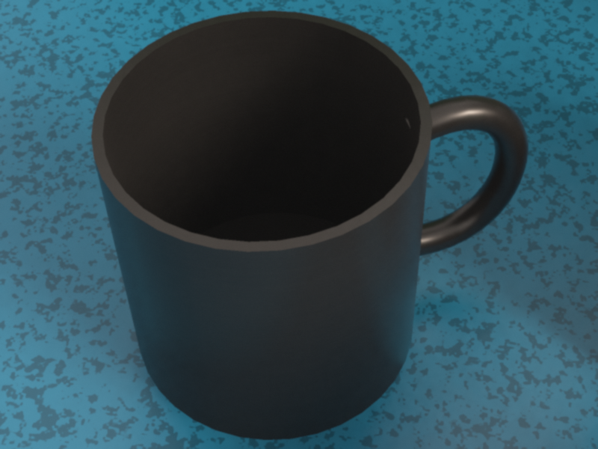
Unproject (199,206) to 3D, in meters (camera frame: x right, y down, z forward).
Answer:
(-0.033, -0.006, 0.369)

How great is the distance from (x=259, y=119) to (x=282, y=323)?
0.087 metres

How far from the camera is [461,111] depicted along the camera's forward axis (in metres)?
0.308

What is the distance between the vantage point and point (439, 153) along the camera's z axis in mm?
406

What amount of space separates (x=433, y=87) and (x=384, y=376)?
0.459 ft

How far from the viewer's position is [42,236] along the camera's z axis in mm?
384

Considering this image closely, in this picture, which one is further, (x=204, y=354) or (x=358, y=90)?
(x=358, y=90)

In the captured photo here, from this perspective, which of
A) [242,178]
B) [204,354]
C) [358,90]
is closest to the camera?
[204,354]

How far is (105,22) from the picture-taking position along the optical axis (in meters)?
0.458

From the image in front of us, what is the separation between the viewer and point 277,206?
0.381 metres

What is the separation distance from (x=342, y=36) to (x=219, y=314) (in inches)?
3.51

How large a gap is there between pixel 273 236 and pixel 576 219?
0.106 m

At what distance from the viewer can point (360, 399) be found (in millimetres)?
329

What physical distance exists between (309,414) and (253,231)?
0.079 m

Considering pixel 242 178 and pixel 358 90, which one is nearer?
pixel 358 90

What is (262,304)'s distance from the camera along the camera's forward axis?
0.278 metres

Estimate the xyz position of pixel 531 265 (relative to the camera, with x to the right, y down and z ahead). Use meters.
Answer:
(0.078, 0.014, 0.371)

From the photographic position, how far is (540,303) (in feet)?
1.184

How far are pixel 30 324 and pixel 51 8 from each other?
0.534 ft

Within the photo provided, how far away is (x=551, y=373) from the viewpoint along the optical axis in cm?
34.3

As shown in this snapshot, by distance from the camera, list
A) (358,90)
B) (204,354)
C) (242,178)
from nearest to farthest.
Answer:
(204,354) < (358,90) < (242,178)

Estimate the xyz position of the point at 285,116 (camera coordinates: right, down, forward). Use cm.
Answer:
(-0.4, -3.4, 34.7)
